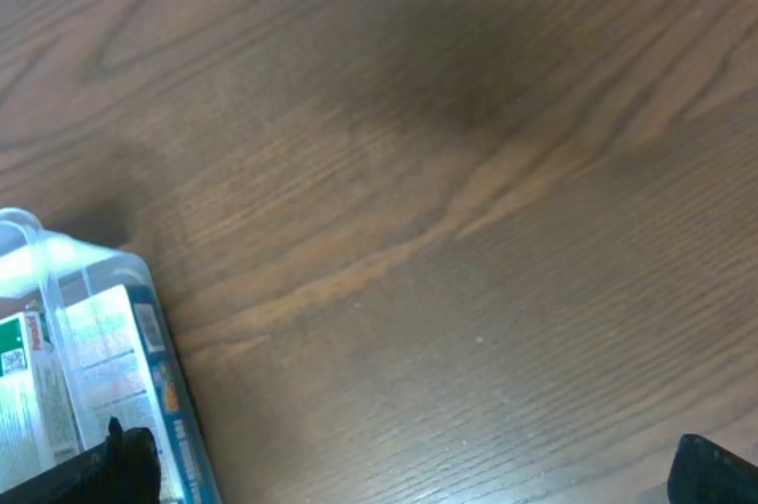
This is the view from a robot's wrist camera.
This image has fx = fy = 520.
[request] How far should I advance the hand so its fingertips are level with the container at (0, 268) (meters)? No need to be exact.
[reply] 0.22
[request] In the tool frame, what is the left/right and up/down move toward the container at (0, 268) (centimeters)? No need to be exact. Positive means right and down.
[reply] (-26, 5)
